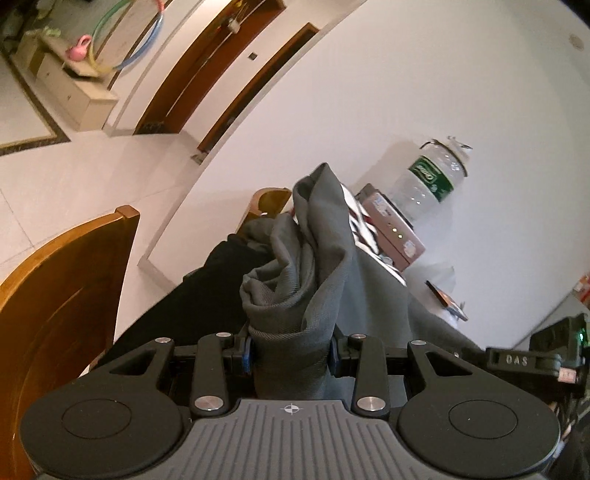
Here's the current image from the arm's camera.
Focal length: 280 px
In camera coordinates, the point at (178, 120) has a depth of 295 centimetres.
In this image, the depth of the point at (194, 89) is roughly 277 centimetres.
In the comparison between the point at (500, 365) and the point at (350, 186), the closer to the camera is the point at (500, 365).
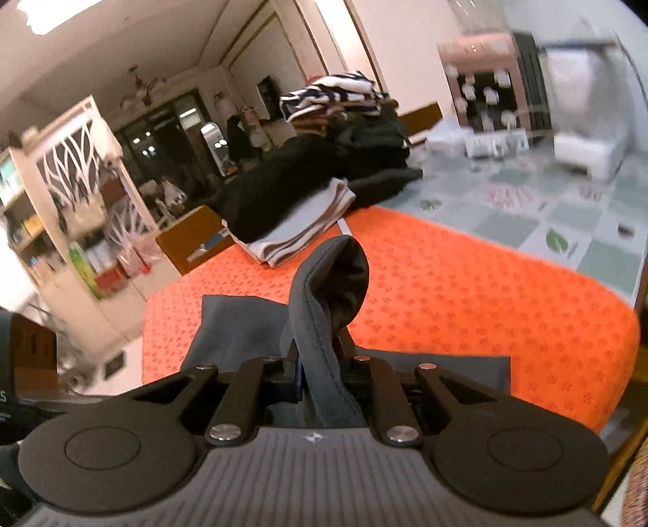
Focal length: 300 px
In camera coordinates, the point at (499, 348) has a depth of 27 centimetres.
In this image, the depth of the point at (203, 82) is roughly 445 centimetres.
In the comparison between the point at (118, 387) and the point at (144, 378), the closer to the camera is the point at (144, 378).
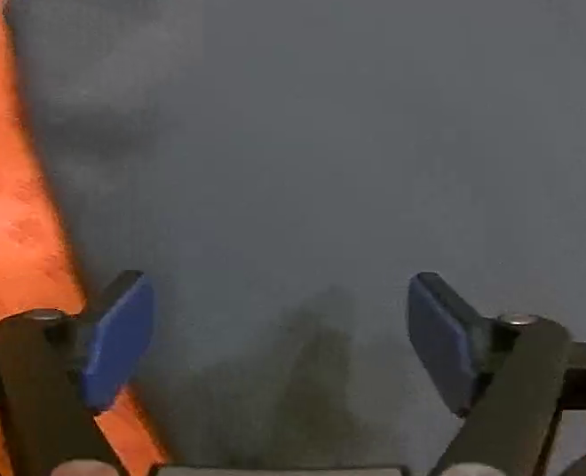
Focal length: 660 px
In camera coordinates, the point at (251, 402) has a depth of 21 centimetres.
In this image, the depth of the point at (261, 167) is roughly 24 centimetres.
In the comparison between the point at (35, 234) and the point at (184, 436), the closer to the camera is the point at (184, 436).
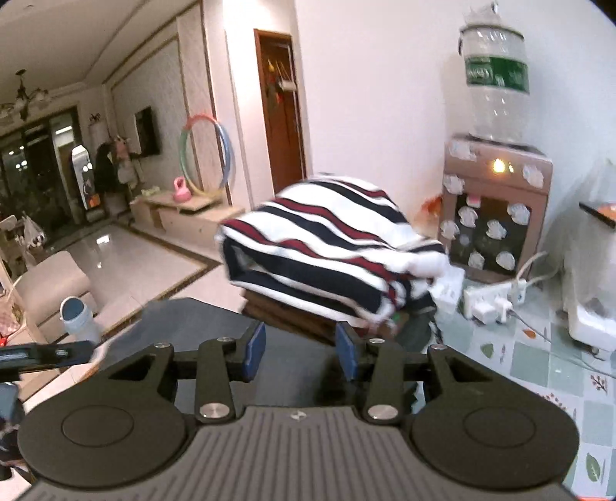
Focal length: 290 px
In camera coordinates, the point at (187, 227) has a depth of 286 centimetres.
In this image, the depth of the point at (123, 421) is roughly 5 centimetres.
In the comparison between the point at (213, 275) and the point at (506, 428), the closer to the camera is the point at (506, 428).
